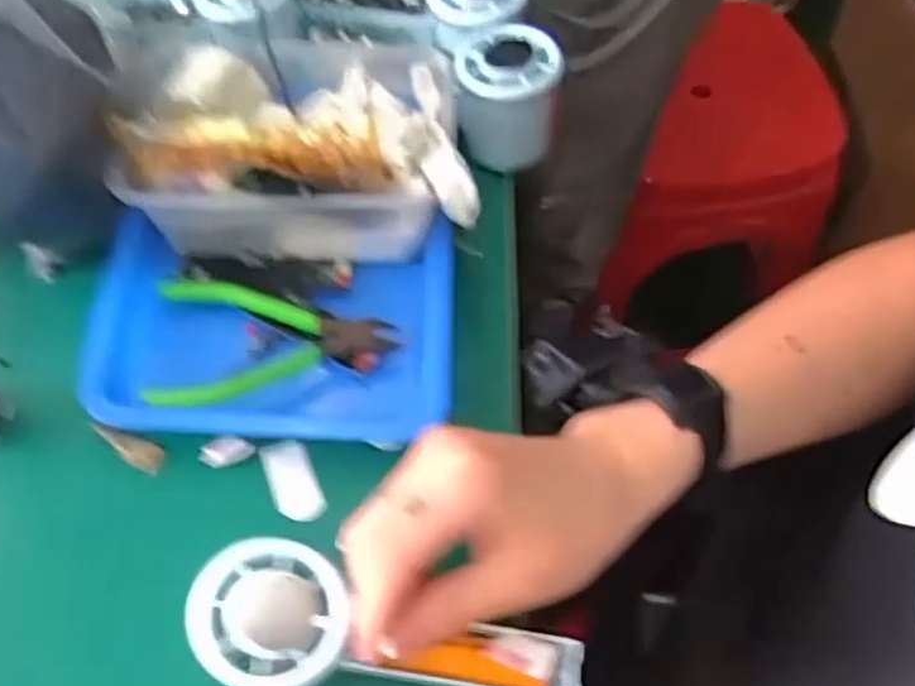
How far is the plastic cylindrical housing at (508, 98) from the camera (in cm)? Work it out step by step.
Edge pixels: (508, 23), (508, 173)
Physical size across the view ≈ 8.6 cm
Apparent size = 173 - 23 = 150 px
Focal length ≈ 800 px
Depth = focal length * physical size / apparent size = 800 * 8.6 / 150 = 45.9 cm
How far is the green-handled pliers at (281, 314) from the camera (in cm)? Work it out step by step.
Edge pixels: (141, 397), (393, 329)
Physical size across the view ≈ 12.9 cm
Apparent size = sqrt((393 - 141)^2 + (397 - 329)^2) = 261 px
Depth = focal length * physical size / apparent size = 800 * 12.9 / 261 = 39.5 cm
